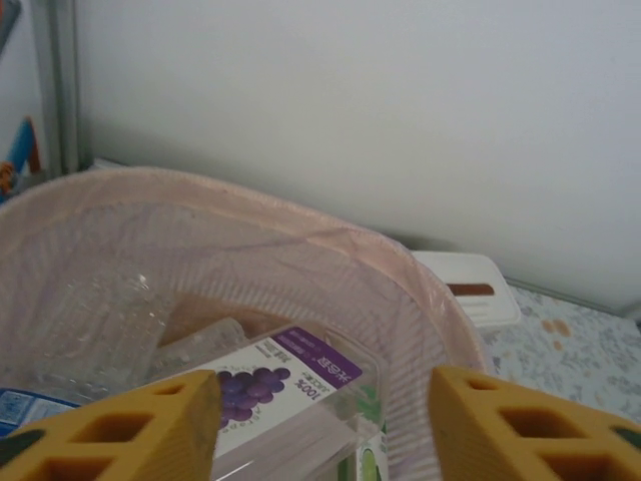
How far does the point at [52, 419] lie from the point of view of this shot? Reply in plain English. It's roughly 6.8 centimeters from the lens.
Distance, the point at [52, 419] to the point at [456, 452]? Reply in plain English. They're about 7.3 centimeters apart.
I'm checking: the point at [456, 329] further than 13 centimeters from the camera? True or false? true
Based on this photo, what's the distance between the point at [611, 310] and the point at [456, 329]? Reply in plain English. Roughly 96.0 centimeters.
